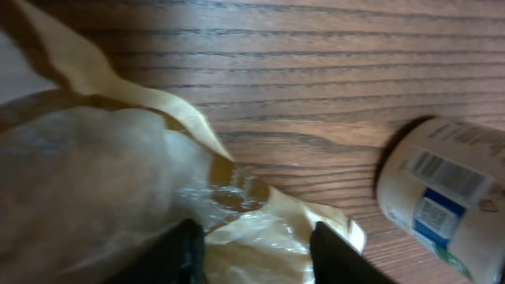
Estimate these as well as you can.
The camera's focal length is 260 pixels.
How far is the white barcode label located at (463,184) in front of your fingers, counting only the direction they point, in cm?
It's 1.7 centimeters.
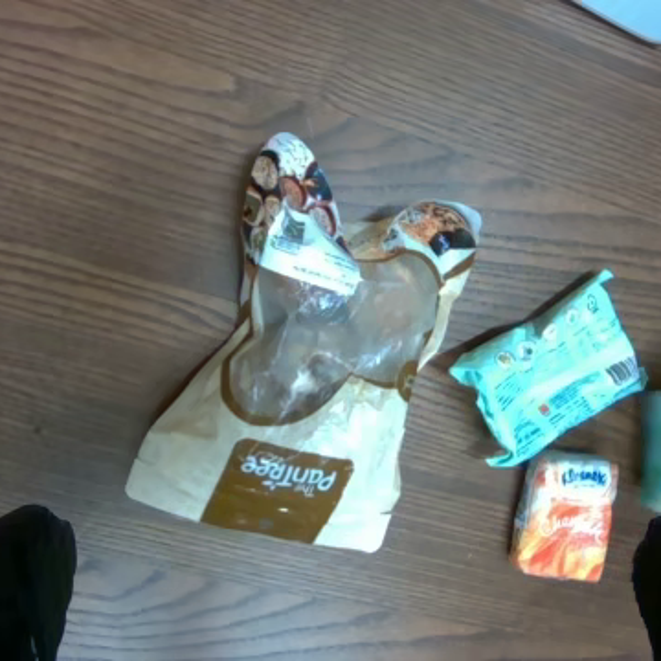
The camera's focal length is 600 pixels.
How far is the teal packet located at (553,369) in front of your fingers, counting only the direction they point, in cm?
It's 23.6 centimeters.
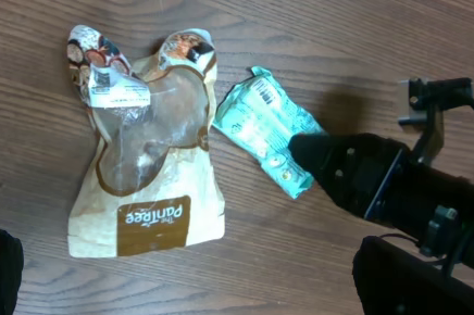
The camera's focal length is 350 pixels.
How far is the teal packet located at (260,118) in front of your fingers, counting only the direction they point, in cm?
It's 24.3 centimeters.
